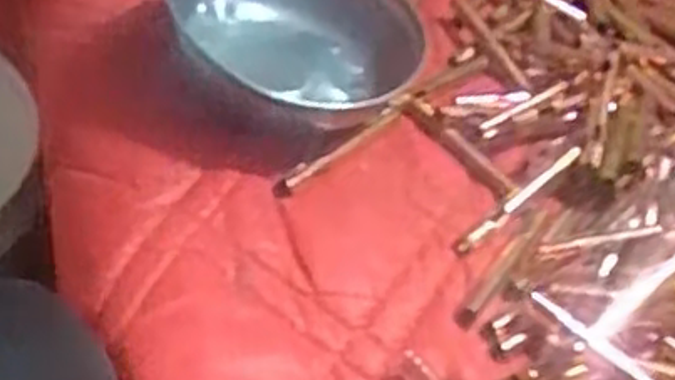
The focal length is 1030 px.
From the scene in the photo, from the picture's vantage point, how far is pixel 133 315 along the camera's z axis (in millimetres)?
442

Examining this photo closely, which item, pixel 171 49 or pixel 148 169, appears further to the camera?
pixel 171 49

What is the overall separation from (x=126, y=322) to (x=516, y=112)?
248 millimetres

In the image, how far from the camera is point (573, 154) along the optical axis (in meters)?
0.546

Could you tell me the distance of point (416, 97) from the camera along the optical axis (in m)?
0.576

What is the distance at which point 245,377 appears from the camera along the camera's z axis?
0.433 metres

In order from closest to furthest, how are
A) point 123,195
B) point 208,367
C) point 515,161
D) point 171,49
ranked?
point 208,367 → point 123,195 → point 515,161 → point 171,49

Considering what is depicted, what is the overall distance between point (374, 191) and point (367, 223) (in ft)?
0.070

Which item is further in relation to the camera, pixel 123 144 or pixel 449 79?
pixel 449 79

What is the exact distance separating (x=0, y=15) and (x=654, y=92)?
52.7cm

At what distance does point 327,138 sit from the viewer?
522 millimetres

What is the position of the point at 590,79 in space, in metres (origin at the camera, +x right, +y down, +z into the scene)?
(0.138, -0.061, 0.579)

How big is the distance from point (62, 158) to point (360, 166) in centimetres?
15.4

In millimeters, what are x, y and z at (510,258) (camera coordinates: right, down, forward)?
(82, 33, 506)

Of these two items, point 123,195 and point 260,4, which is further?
point 260,4

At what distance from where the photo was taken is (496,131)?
0.563 metres

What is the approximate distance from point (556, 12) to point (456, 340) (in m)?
0.274

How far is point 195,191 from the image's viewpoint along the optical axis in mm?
497

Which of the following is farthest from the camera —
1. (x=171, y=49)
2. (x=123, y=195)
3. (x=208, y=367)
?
(x=171, y=49)

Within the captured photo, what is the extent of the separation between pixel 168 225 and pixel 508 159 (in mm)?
192

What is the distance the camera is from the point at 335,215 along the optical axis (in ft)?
1.660

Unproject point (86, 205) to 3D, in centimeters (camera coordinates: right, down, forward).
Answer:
(-12.1, 0.7, 49.1)

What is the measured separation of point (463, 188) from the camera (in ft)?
1.774
